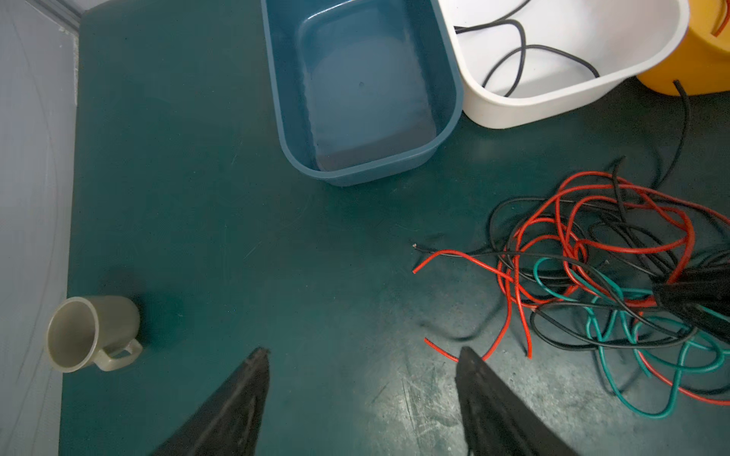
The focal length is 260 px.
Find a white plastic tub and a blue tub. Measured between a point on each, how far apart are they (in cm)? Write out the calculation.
White plastic tub: pixel (622, 35), depth ~ 23.0 cm
Blue tub: pixel (366, 83), depth ~ 29.9 cm
Difference in the image plane ~ 23.0 cm
Depth difference = 29.9 - 23.0 = 6.9 cm
Straight-line distance = sqrt(difference in the image plane**2 + depth difference**2) = sqrt(23.0**2 + 6.9**2) = 24.0 cm
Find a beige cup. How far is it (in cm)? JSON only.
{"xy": [107, 338], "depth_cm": 25.7}
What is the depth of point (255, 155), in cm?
31.4
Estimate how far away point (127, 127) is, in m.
0.360
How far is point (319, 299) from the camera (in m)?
0.270
